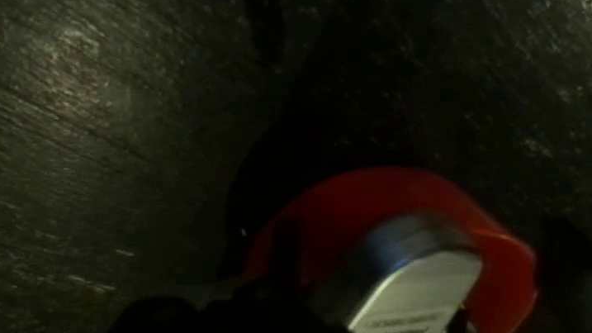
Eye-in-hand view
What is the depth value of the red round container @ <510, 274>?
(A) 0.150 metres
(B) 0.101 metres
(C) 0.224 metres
C
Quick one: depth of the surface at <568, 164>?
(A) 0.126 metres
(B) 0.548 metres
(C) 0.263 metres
C
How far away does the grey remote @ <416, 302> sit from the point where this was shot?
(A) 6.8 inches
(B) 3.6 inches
A
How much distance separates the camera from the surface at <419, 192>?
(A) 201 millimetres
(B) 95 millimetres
A
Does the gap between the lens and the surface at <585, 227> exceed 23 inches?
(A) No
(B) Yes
A
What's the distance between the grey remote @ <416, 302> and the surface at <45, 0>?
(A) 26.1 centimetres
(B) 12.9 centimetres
B
